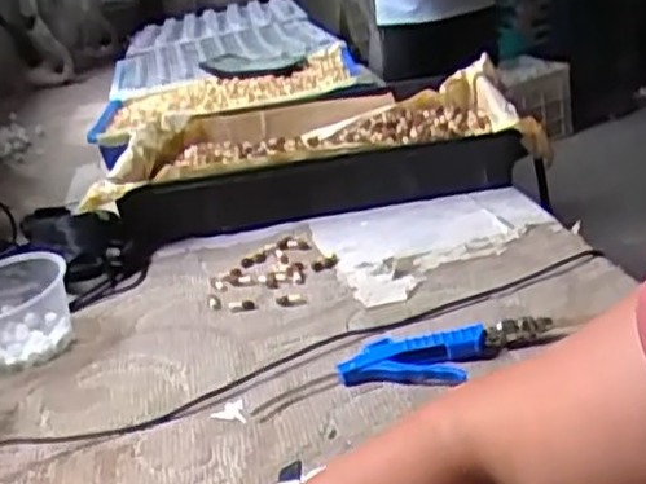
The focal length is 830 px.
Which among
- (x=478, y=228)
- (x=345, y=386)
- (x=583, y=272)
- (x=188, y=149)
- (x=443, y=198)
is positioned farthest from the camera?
(x=188, y=149)

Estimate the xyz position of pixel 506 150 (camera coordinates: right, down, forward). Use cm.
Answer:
(25.9, -12.8, 118.8)

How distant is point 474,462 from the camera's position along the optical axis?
29.4cm

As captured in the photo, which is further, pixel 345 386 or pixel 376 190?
pixel 376 190

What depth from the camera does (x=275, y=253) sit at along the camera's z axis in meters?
1.121

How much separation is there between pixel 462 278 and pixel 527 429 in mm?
662

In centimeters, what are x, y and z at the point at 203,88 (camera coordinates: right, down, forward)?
(-26.5, -34.1, 187.7)

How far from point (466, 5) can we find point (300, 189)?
1.733 metres

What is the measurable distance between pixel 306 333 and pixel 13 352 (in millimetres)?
346

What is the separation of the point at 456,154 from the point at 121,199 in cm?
48.0

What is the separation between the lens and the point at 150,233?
123.7 centimetres

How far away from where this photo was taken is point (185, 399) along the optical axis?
2.686 feet

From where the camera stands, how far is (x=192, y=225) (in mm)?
1243

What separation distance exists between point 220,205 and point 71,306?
0.273 m

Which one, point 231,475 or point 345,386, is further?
point 345,386

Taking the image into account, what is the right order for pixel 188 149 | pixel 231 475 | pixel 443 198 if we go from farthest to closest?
pixel 188 149 → pixel 443 198 → pixel 231 475

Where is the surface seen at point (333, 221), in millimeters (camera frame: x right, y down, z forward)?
(15, -28, 1186)

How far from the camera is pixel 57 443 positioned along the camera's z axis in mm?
768

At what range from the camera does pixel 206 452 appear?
0.722 meters

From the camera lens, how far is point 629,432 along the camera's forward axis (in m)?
0.246

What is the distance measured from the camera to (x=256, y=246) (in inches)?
45.32

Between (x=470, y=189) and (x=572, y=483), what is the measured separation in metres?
0.943
